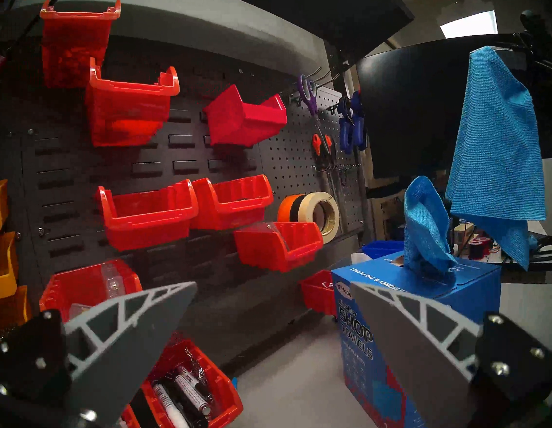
Between the towel seen at 496,155 and the spot at 179,18, how much farther out is the latter? Answer in a sentence.
I'd say 35 centimetres.

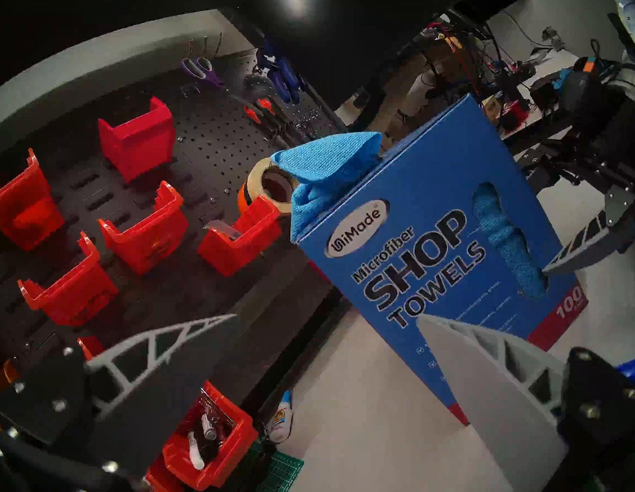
Between the carton seen at 432,246 and the spot at 407,369, how much farther out is the latter? Answer in a sentence.
I'd say 14 centimetres.

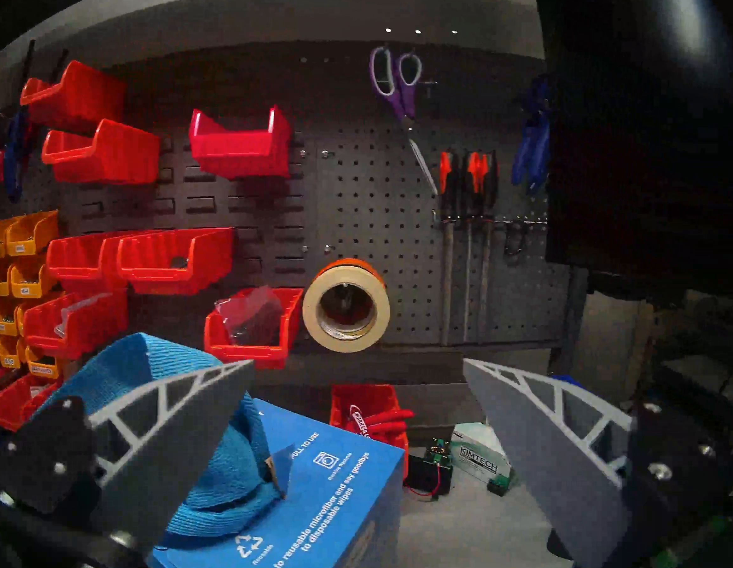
Between the towel seen at 136,364 and the spot at 375,557, how much farther out is the latter? Answer in a sentence.
I'd say 5 centimetres.

